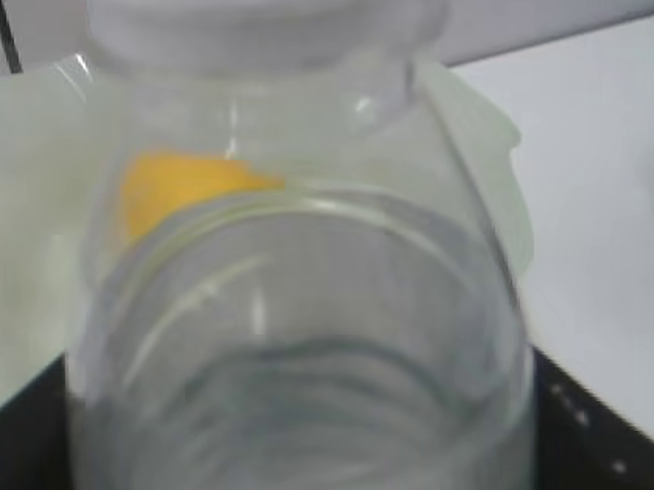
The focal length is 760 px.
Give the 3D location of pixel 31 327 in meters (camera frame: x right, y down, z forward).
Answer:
(-0.096, 0.027, 0.249)

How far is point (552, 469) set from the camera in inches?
3.72

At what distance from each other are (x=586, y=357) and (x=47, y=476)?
7.88 inches

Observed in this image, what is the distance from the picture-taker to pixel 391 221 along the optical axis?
11.30 inches

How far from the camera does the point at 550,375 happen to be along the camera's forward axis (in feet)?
0.34

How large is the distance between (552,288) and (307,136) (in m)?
0.12

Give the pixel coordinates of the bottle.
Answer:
(301, 349)

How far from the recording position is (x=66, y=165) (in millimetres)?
293

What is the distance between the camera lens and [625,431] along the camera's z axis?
9.2 centimetres

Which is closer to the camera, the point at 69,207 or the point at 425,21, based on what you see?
the point at 69,207

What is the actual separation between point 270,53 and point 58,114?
106mm

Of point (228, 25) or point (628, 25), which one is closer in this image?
point (228, 25)

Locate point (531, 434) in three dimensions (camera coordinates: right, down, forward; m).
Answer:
(0.026, 0.024, 0.101)

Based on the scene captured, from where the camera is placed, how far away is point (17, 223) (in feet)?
0.90

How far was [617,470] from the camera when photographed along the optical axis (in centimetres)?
8.4

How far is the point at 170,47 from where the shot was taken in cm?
33.7

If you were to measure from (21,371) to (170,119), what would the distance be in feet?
0.46

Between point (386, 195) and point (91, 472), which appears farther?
point (386, 195)
